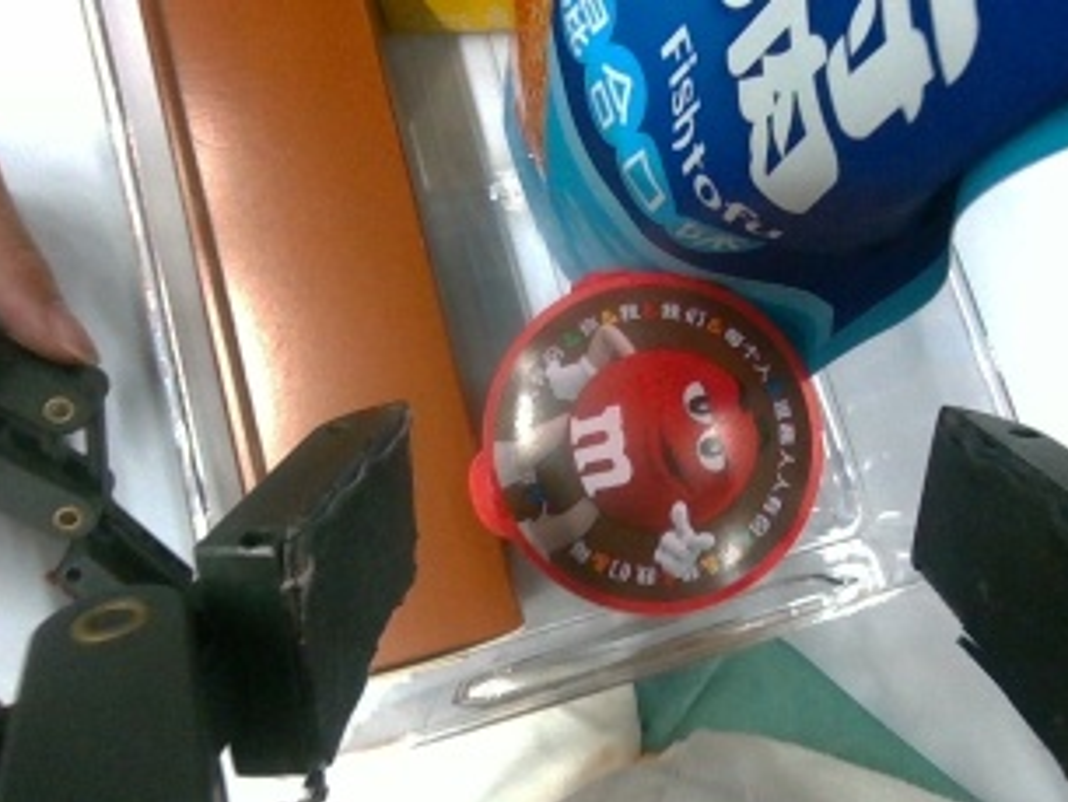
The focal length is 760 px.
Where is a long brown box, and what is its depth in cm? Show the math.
Position in the image: (309, 246)
Edges: (219, 346), (437, 294)
Size in pixels = √((437 − 219)² + (346 − 294)²) = 224 px
Actual size ≈ 4.5 cm
Depth = focal length × actual size ÷ size in pixels = 760 × 4.5 ÷ 224 = 15.3 cm
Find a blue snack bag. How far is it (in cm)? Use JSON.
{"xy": [765, 141], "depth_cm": 9.2}
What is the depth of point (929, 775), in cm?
20.9
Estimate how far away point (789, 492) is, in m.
0.14
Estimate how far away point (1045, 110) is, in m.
0.06
